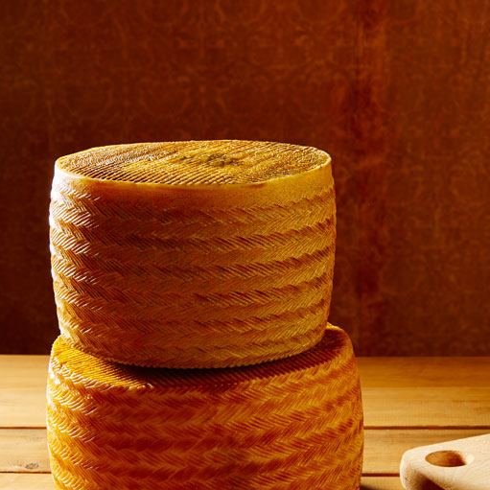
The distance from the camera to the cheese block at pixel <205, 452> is 109.3 cm.
